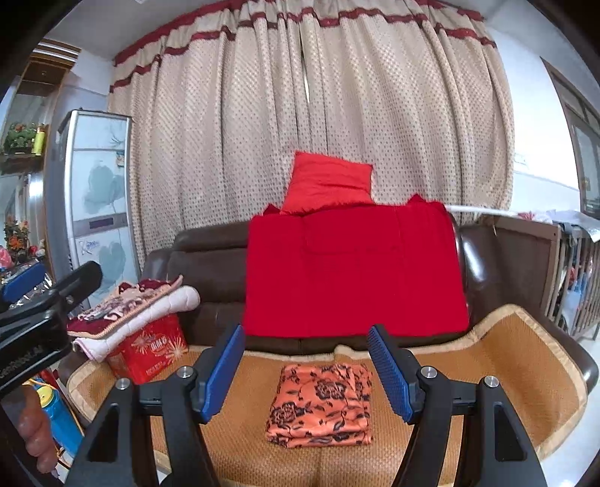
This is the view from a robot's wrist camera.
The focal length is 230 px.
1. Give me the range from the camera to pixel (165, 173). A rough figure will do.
120 cm.
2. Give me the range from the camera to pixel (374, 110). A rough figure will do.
107 cm.
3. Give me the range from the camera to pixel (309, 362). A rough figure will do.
75 cm.
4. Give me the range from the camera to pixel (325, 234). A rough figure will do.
92 cm.
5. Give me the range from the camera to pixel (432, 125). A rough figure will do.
98 cm.
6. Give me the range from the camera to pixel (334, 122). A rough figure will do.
113 cm.
